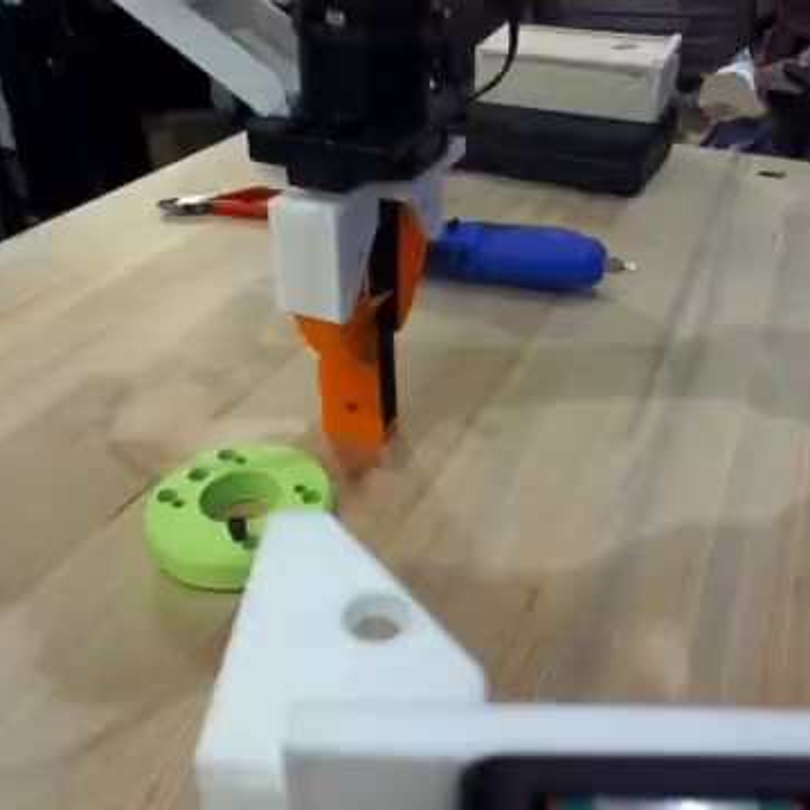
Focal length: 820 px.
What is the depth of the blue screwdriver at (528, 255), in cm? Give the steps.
True size ≈ 4.4 cm
Endpoints: (526, 287), (531, 226)
Size in pixels = √((531 - 526)² + (287 - 226)²) = 61 px
Depth = focal length × true size / size in pixels = 820 × 4.4 / 61 = 59.1 cm
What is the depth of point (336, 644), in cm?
12.6
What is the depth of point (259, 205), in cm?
73.3
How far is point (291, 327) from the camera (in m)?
0.572
